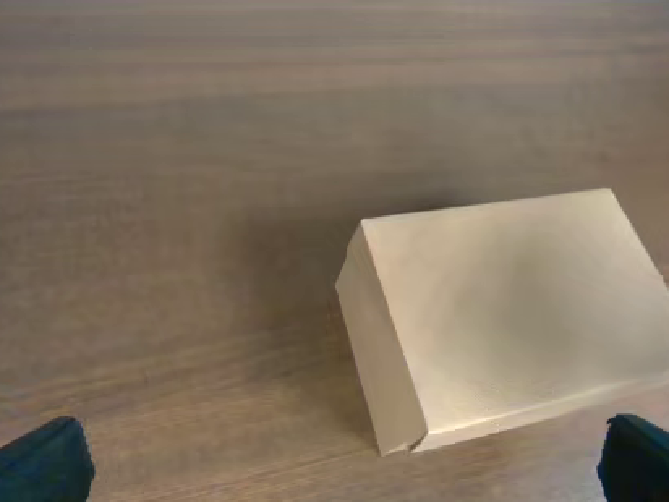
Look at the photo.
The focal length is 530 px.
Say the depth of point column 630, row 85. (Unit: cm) Close to 60.9 cm.
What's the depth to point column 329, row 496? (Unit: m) Close to 0.344 m.
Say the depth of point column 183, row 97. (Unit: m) I'd estimate 0.489 m.
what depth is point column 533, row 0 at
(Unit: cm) 65.9 cm or so.
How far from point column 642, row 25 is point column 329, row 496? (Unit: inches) Approximately 27.4 in.
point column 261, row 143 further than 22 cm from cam yep
